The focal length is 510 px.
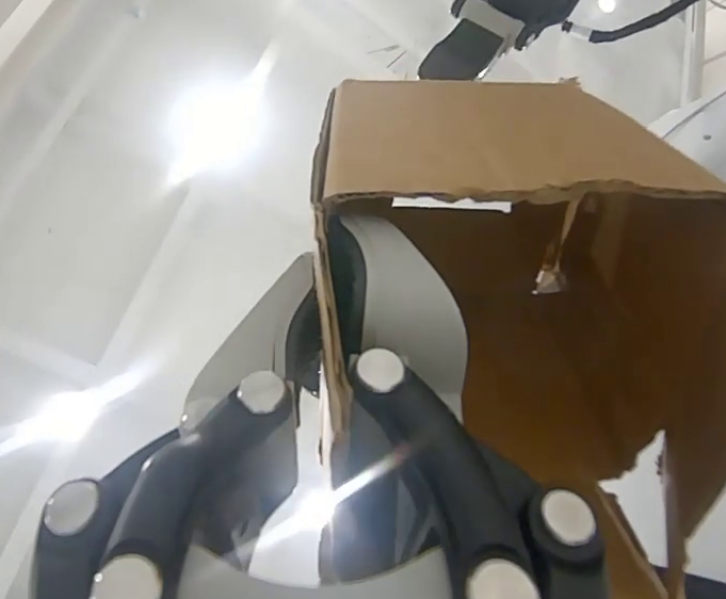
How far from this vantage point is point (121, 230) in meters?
3.658

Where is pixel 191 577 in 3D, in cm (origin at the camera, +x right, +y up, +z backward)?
(-2.0, -3.4, -6.3)

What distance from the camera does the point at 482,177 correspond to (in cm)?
10.2

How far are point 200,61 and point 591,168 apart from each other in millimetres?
4286

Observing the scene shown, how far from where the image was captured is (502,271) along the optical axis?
0.667 ft

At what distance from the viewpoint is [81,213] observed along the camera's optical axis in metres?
3.579

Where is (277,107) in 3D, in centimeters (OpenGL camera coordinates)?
(-62.4, 153.5, -392.3)

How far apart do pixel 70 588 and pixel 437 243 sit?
16.2cm

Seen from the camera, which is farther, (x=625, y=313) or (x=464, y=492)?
(x=625, y=313)

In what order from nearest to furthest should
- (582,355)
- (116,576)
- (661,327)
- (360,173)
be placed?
(116,576) → (360,173) → (661,327) → (582,355)

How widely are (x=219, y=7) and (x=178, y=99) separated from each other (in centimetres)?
82.9

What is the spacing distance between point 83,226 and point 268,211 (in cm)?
141.3

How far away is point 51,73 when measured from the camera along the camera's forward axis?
11.423 feet

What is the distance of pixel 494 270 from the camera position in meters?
0.203

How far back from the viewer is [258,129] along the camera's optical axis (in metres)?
3.892

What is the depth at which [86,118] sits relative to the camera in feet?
11.686

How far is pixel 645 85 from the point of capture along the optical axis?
15.270ft

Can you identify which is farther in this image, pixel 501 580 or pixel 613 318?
pixel 613 318

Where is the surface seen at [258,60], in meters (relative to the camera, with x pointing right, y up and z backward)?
(-0.778, 1.912, -3.867)

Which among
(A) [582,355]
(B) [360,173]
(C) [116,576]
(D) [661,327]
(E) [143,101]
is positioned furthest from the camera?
(E) [143,101]

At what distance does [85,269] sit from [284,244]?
4.997 feet

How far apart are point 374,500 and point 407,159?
0.067m

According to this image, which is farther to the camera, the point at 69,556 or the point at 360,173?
the point at 360,173
